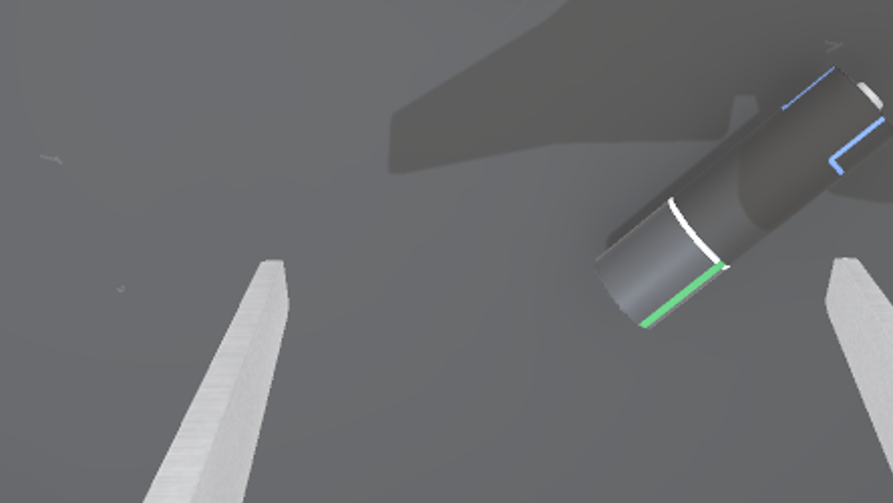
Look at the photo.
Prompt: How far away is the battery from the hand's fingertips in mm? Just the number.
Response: 33

